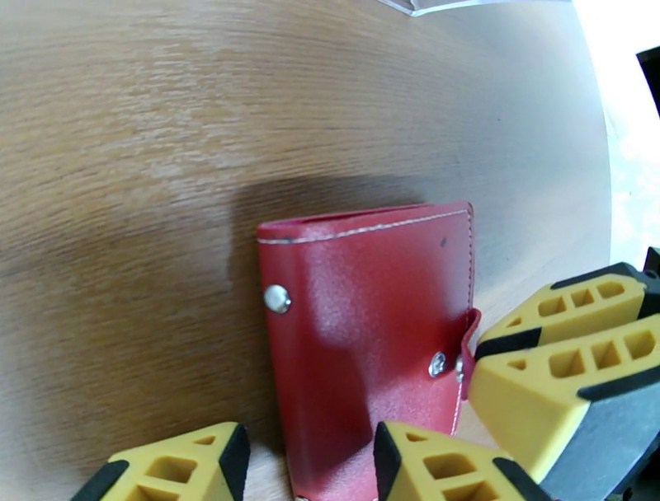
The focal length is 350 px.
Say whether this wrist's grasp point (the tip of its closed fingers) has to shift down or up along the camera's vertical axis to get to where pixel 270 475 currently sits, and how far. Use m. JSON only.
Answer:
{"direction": "down", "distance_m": 0.022}

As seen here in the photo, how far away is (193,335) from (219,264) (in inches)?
0.72

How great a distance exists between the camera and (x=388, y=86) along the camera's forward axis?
0.099 metres

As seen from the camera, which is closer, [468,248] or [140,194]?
[140,194]

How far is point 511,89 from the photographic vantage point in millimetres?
143

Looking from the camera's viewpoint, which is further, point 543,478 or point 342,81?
point 342,81

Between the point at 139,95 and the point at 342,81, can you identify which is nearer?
the point at 139,95

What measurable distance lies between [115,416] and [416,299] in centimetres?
8.7

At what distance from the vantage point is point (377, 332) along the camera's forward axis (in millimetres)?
87

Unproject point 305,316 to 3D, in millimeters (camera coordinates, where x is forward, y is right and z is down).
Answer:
(74, -2, 12)

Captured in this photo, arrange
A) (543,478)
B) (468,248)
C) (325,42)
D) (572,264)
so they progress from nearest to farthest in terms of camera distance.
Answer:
(543,478) < (325,42) < (468,248) < (572,264)

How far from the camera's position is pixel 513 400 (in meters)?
0.074

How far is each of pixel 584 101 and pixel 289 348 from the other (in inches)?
14.73

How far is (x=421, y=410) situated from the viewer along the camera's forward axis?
10.6 centimetres

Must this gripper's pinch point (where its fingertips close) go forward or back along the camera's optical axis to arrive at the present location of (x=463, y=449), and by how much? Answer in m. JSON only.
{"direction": "back", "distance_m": 0.024}

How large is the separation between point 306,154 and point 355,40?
0.139 ft

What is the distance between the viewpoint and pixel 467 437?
163 mm

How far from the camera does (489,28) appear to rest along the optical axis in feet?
0.425

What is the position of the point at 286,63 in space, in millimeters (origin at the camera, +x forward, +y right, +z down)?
(80, -8, -51)

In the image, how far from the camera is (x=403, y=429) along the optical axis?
0.264ft

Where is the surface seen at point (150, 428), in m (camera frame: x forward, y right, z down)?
(0.074, -0.043, 0.044)

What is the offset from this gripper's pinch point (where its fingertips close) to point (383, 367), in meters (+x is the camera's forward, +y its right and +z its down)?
(0.000, 0.016, -0.019)

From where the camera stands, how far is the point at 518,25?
5.86 inches

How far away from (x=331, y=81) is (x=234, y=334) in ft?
0.239

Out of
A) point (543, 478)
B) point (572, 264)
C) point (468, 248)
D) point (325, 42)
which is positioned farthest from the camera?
point (572, 264)

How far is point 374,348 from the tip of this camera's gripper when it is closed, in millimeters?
28

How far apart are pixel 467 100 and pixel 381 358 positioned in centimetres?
10.6
